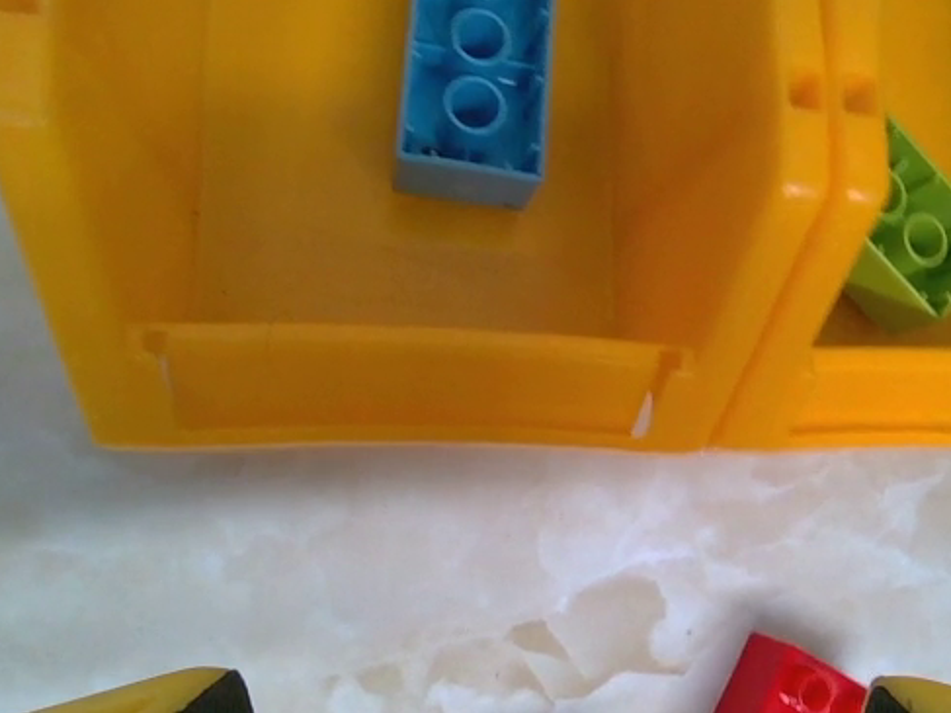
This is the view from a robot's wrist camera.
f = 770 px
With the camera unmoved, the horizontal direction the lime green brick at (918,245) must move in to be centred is left.
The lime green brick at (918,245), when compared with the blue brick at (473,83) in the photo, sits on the right.
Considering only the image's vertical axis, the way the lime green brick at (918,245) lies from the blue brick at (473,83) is down.
